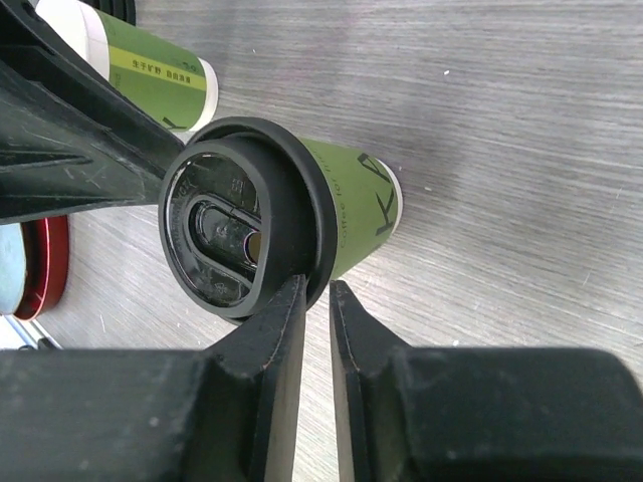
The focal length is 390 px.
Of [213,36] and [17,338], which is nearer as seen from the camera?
[213,36]

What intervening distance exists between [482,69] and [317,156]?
11.0 cm

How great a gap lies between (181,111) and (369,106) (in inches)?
5.95

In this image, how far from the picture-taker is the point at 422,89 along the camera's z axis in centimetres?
22.4

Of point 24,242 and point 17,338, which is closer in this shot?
point 24,242

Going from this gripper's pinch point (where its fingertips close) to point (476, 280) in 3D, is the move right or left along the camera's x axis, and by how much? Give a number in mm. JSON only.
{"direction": "right", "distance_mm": 88}

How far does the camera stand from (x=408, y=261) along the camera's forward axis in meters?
0.24

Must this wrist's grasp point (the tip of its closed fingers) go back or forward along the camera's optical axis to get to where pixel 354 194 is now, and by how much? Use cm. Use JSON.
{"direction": "forward", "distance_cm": 2.3}

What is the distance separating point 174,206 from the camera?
0.543 ft

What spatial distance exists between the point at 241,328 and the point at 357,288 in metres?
0.18

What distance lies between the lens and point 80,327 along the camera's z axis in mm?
536

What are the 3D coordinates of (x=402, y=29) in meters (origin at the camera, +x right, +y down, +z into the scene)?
(0.046, -0.123, 0.227)

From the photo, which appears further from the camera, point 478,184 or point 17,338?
point 17,338

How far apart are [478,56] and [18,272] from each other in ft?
2.23

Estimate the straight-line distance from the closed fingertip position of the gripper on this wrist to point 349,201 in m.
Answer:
0.04

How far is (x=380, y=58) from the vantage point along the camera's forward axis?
9.34 inches

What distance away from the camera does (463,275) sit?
0.22 m

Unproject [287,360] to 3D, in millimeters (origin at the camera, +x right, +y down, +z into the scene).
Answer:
(-8, 26, 84)

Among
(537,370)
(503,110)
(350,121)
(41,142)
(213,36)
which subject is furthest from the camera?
(213,36)

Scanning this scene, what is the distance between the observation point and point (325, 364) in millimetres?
287

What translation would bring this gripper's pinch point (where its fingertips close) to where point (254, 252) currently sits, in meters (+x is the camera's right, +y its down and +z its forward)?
(-0.025, -0.013, 0.009)

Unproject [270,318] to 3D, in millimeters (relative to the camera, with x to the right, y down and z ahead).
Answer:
(-13, 20, 99)

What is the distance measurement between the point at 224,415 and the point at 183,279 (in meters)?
0.13

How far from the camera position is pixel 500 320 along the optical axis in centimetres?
21.1

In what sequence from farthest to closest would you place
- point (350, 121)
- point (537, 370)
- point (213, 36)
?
point (213, 36) → point (350, 121) → point (537, 370)

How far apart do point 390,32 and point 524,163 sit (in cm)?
11.0

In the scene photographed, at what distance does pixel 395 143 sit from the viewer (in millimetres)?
237
